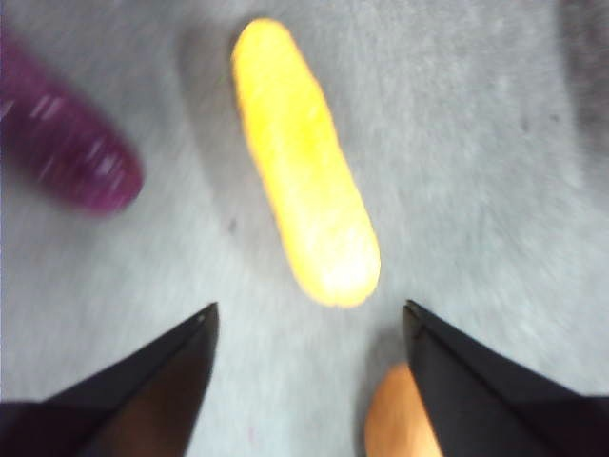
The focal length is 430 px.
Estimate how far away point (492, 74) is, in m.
0.265
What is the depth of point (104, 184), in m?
0.175
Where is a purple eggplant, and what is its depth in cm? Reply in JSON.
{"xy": [55, 135], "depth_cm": 16.6}
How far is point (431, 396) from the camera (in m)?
0.112
